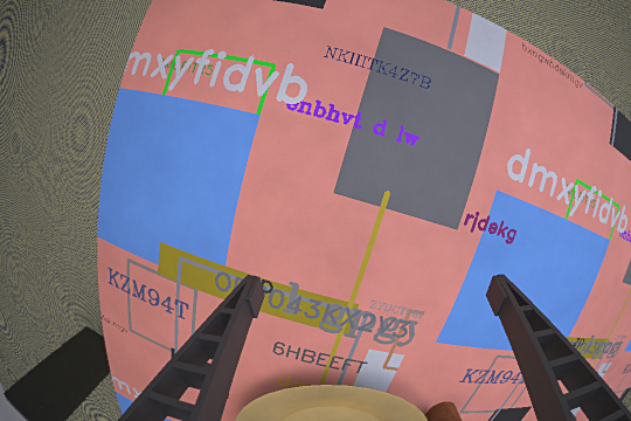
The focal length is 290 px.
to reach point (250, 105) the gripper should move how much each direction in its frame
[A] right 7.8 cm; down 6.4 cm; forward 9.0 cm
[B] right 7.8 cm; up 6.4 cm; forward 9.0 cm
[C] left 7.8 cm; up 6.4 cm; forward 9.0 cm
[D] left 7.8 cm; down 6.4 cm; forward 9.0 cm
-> [C]
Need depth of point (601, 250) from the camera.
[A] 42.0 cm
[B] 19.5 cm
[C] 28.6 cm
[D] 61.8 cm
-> [B]
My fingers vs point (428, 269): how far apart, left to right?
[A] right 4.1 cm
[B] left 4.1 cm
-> [A]
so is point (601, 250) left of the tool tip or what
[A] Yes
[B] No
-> [B]
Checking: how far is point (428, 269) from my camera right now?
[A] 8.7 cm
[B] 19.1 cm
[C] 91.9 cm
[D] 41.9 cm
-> [B]
